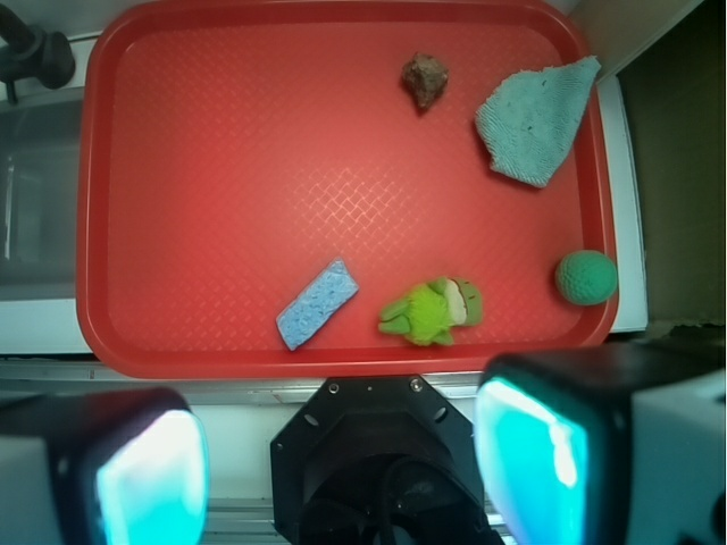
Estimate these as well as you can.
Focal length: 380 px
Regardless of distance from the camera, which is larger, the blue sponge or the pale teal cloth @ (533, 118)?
the pale teal cloth

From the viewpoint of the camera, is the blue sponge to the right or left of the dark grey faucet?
right

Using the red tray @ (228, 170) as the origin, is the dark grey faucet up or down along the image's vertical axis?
up

